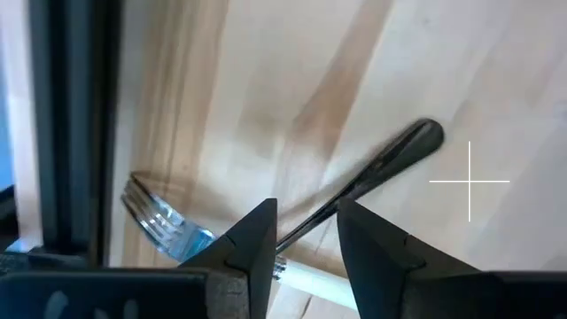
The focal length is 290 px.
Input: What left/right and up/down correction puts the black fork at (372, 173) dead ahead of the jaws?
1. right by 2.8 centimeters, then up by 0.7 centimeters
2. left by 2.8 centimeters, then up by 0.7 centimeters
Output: 1. right by 2.8 centimeters, then up by 0.7 centimeters
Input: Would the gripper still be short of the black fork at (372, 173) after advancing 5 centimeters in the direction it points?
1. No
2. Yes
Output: 1. No
